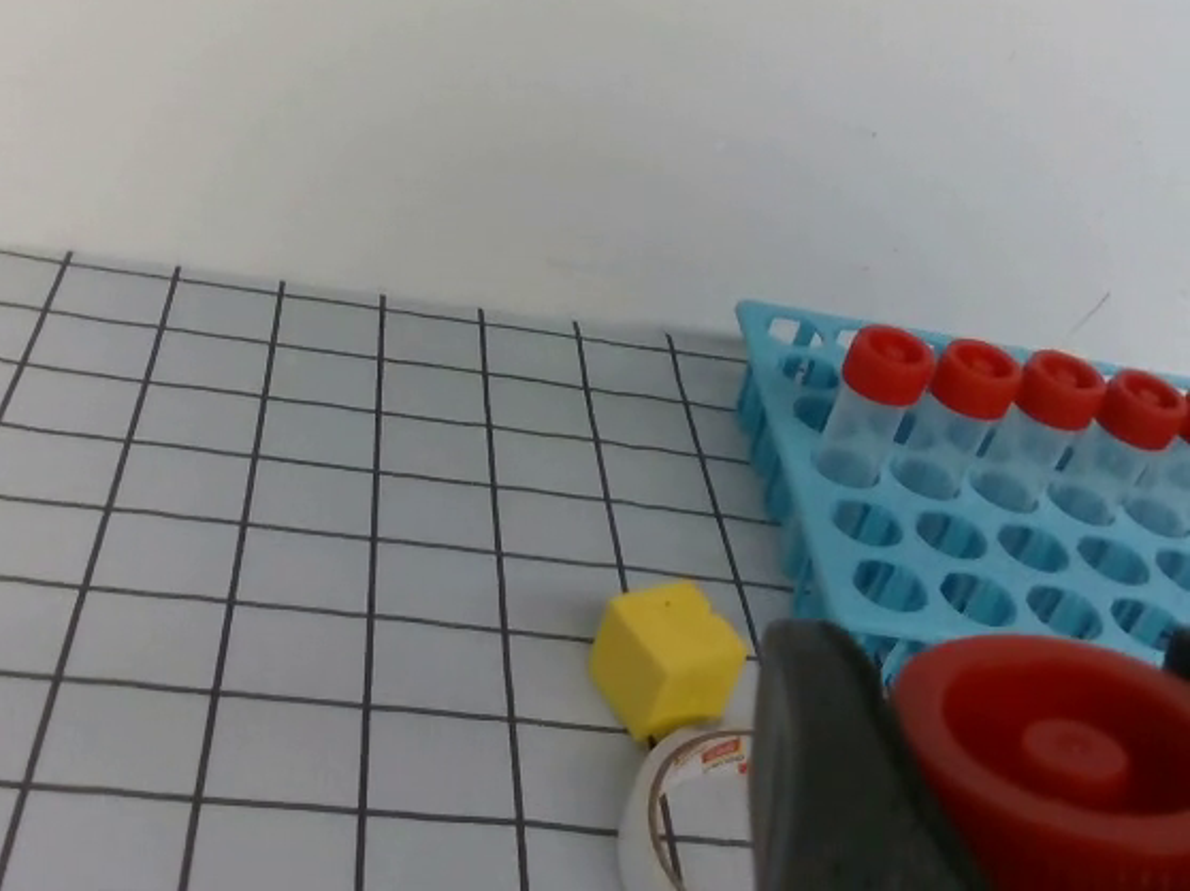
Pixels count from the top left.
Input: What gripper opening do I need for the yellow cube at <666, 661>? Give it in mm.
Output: 56
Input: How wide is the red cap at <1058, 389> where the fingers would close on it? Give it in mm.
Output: 31
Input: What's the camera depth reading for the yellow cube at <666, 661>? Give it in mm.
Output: 439
